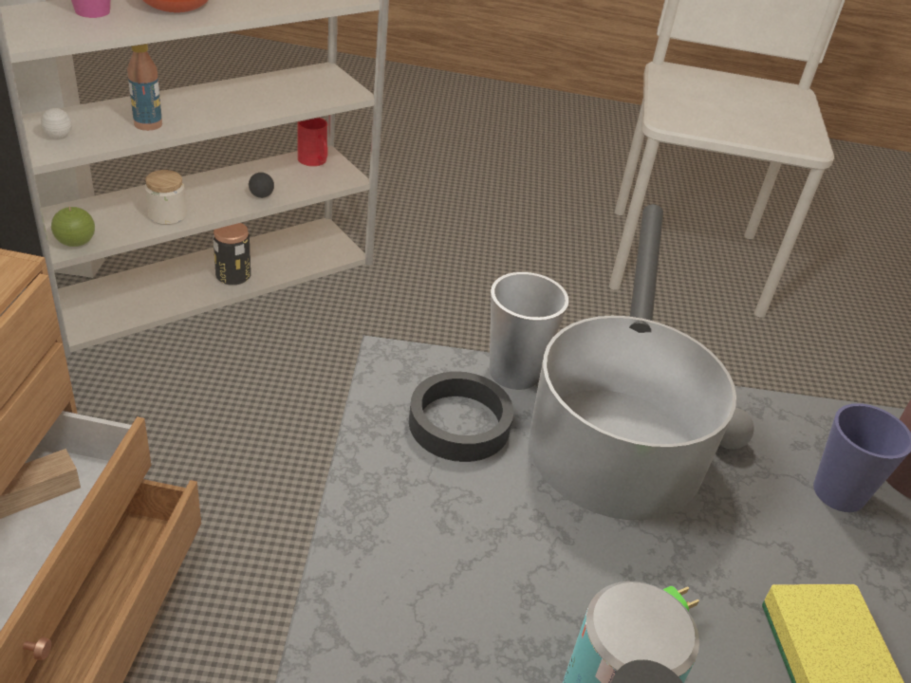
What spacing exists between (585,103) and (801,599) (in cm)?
275.6

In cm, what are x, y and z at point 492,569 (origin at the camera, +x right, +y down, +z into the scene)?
(3.0, 18.5, 75.8)

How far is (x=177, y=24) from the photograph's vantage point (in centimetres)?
177.2

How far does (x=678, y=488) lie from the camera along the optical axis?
79.9cm

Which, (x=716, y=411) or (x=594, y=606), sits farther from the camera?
(x=716, y=411)

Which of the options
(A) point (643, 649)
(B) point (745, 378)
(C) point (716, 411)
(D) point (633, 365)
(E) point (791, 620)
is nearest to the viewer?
(A) point (643, 649)

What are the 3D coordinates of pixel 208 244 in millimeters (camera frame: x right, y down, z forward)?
(-633, -249, 2391)

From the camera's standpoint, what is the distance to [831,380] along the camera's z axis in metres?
2.237

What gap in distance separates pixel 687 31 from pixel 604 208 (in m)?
0.561

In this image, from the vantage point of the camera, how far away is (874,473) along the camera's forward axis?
0.805 m

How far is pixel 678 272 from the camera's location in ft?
8.281

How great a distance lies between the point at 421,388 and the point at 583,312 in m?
1.506

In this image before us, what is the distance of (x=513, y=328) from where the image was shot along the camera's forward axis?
0.871m

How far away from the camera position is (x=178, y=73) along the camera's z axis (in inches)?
122.89

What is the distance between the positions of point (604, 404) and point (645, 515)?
0.141 meters

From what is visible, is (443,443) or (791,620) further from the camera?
(443,443)

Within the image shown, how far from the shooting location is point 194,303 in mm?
2178
